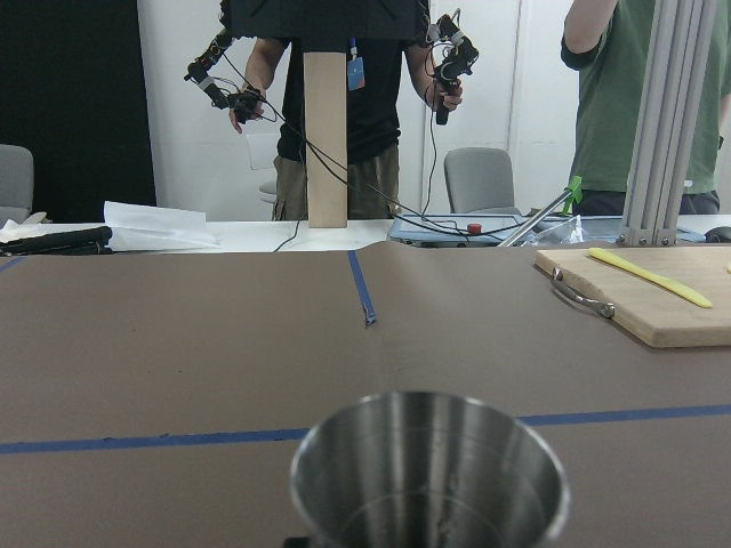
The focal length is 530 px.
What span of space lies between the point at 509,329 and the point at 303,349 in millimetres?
178

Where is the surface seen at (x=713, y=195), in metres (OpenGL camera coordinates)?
(1.006, 0.236, -1.535)

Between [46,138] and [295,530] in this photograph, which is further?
[46,138]

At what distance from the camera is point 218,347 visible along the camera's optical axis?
420 millimetres

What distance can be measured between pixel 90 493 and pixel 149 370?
0.13 metres

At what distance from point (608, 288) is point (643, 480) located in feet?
0.88

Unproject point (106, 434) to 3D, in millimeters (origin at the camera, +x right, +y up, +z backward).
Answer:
(-151, -92, -309)

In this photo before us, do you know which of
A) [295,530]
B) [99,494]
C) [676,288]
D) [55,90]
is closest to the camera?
[295,530]

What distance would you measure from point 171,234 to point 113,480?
0.85m

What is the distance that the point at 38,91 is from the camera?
6.749 ft

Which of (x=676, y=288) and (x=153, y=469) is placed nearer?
(x=153, y=469)

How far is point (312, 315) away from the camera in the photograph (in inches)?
19.03

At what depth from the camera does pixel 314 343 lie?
428 mm

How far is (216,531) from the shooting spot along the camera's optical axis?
23.9cm

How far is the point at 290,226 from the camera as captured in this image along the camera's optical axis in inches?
50.82

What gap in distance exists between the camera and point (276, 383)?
0.37m

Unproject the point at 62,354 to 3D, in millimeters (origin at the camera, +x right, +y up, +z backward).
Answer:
(-233, -59, -406)

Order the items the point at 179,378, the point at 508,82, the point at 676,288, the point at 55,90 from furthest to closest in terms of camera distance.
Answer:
the point at 508,82 → the point at 55,90 → the point at 676,288 → the point at 179,378

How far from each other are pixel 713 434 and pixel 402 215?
0.99 meters

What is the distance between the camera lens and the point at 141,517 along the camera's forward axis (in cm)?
24.6

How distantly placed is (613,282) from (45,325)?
0.53m

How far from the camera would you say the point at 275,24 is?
1.12 m

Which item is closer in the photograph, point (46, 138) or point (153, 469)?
point (153, 469)
